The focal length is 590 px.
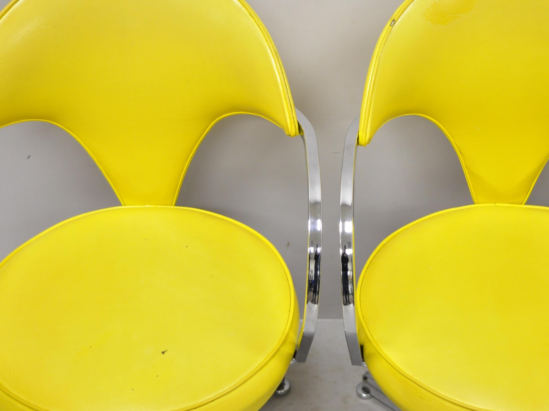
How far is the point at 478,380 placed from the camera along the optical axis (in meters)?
0.87

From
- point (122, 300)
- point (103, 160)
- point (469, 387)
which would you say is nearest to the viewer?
point (469, 387)

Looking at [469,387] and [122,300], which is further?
[122,300]

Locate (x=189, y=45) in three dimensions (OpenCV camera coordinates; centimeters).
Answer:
(-17, -32, 121)

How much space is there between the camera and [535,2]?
3.68 feet

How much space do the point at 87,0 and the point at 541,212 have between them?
1034 millimetres

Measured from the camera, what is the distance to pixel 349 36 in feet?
4.45

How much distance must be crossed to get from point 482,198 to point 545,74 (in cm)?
30

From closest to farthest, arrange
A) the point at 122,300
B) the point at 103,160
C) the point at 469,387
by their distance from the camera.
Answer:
the point at 469,387 < the point at 122,300 < the point at 103,160

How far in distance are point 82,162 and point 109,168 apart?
0.96 ft

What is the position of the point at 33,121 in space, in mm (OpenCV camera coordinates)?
(-584, -205, 1491)

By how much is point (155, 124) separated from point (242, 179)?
0.33 m

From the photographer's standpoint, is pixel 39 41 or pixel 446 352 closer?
pixel 446 352

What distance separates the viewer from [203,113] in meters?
1.27

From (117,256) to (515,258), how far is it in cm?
77

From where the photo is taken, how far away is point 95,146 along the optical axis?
132 centimetres

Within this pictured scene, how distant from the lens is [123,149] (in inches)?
51.6

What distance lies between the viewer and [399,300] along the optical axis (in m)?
1.03

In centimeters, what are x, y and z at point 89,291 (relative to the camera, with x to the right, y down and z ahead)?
(-33, 15, 108)

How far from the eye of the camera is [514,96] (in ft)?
3.95

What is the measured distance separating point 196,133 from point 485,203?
661 mm

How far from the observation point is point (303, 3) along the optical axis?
133 cm

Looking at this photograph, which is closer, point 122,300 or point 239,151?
point 122,300
